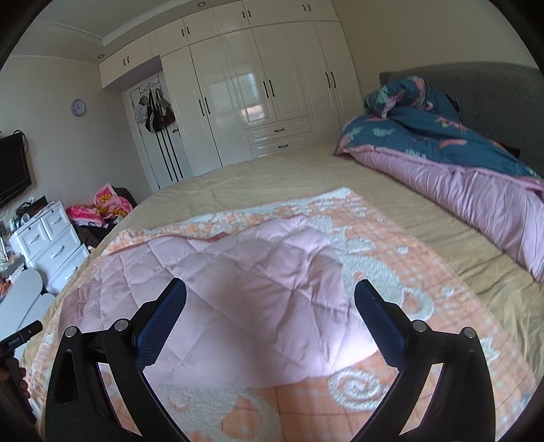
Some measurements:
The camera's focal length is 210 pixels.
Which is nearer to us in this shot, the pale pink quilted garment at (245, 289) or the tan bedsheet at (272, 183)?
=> the pale pink quilted garment
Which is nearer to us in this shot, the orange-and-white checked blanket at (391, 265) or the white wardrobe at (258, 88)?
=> the orange-and-white checked blanket
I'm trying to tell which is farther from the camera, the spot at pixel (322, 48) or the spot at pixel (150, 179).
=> the spot at pixel (150, 179)
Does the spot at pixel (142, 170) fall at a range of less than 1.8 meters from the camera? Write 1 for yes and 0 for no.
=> 0
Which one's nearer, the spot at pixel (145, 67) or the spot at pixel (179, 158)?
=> the spot at pixel (145, 67)
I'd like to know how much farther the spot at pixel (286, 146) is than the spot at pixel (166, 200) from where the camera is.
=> 1.38 meters
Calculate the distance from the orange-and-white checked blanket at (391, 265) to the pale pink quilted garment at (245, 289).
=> 0.27 meters
